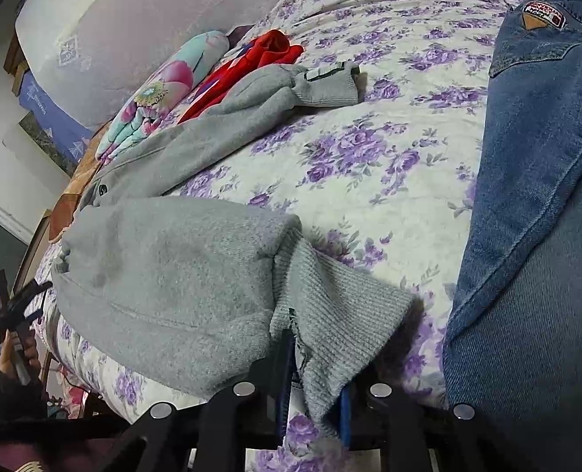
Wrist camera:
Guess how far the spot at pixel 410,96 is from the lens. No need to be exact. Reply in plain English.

19 cm, roughly.

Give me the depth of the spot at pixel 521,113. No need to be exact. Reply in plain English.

That's 10 cm.

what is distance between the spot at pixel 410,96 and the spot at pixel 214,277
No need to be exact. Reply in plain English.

I get 20 cm.

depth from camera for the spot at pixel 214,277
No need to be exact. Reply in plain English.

The spot at pixel 214,277 sits about 15 cm away.

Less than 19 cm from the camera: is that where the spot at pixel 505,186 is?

yes

